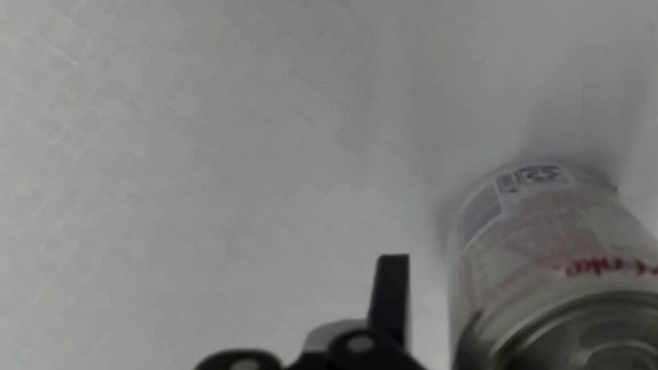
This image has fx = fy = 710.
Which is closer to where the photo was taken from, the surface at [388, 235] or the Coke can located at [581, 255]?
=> The Coke can located at [581, 255].
